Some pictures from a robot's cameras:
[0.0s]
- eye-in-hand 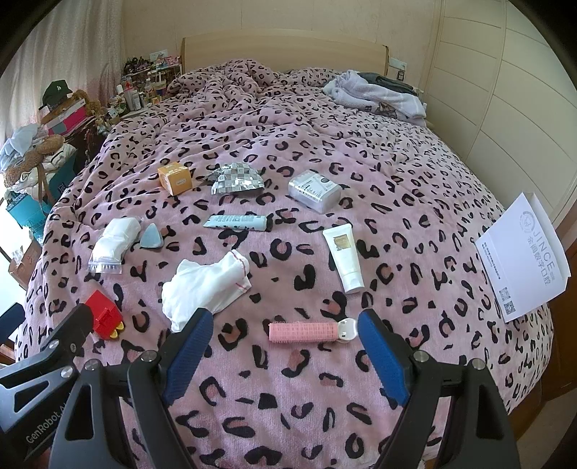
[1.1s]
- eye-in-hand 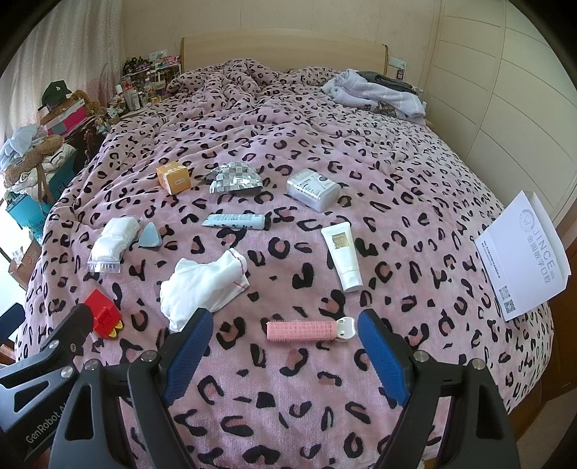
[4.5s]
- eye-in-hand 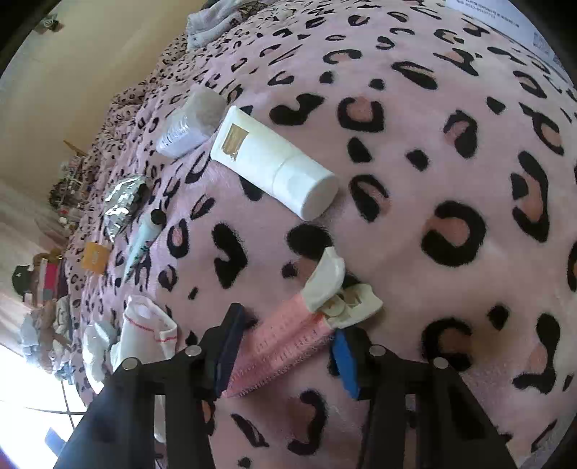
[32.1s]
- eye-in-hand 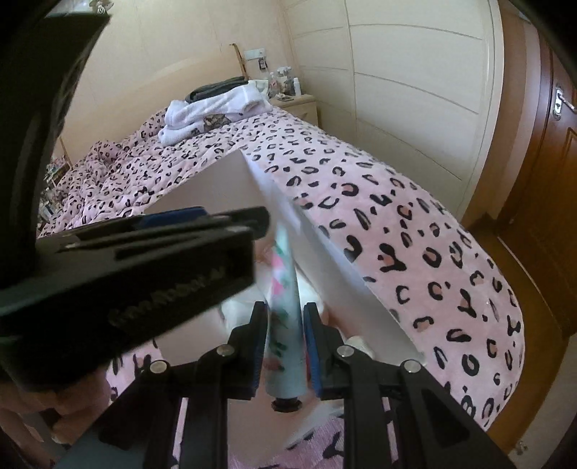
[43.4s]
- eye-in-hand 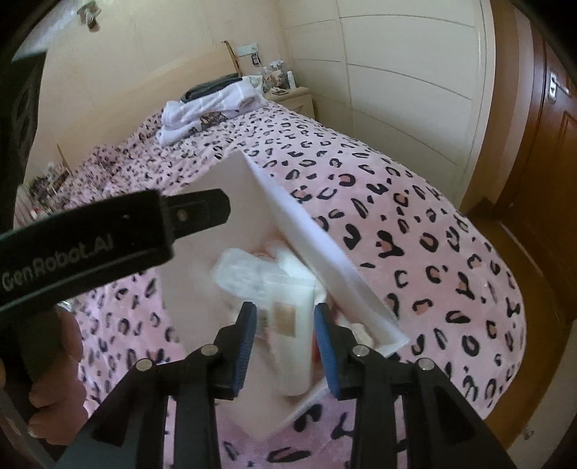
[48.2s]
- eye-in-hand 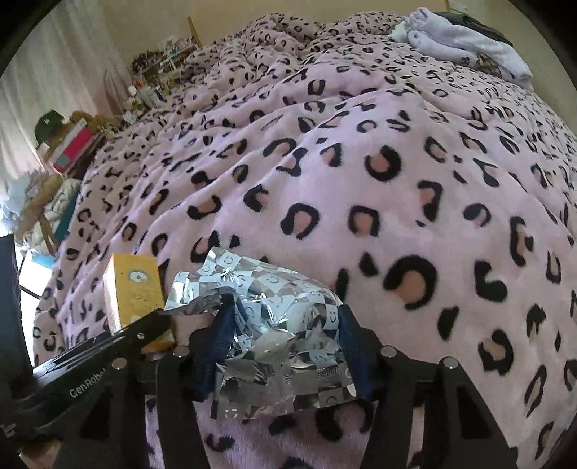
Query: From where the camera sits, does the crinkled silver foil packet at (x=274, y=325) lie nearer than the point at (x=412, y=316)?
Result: Yes
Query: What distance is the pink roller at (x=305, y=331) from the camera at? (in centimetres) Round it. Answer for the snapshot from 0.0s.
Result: 25
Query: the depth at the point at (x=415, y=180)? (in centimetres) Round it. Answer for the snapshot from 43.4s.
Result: 38
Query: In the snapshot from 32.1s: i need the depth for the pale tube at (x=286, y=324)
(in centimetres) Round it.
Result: 11
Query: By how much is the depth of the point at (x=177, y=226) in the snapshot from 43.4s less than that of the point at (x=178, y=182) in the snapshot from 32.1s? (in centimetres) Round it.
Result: 46
